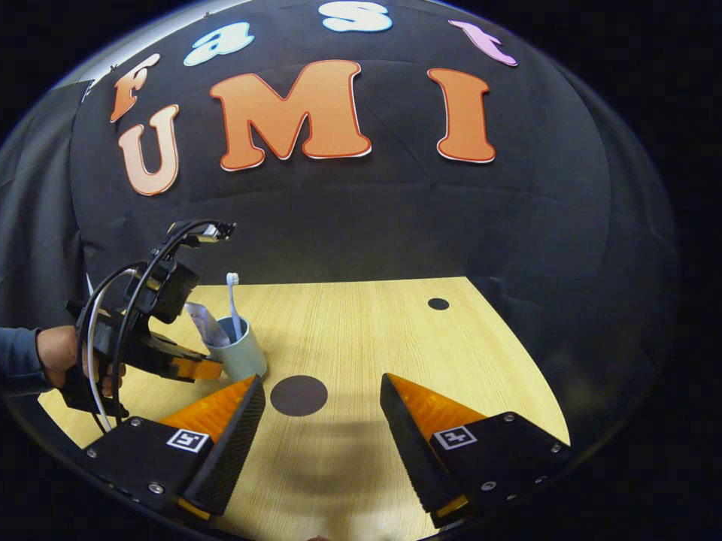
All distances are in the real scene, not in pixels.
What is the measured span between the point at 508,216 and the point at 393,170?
328 millimetres

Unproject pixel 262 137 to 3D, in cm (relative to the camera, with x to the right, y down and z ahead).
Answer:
(-19.4, -34.2, 44.5)

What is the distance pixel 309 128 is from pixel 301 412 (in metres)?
0.591

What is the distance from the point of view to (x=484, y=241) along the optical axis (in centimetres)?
59.4

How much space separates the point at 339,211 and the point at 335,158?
0.138m

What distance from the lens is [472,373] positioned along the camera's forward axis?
34.0 centimetres

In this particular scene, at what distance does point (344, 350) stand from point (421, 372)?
0.139 m

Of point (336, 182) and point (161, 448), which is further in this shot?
point (336, 182)

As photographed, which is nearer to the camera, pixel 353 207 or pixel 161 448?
pixel 161 448

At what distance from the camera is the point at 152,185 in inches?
18.18

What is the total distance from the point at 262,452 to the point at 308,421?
83 mm

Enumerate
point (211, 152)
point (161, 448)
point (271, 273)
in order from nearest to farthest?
point (161, 448) → point (211, 152) → point (271, 273)

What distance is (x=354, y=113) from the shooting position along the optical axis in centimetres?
43.0

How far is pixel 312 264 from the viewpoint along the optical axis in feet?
2.040

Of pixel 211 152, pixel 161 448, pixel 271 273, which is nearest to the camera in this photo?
pixel 161 448

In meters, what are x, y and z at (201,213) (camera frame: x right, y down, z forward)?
(-0.399, -0.180, 0.528)

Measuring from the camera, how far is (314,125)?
0.440 meters

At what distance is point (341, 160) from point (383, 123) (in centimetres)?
13.7

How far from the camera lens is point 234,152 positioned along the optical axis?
457 mm

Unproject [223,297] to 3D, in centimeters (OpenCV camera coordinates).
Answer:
(-35.9, 7.5, 57.8)

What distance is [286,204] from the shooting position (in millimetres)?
536

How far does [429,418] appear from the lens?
94 millimetres
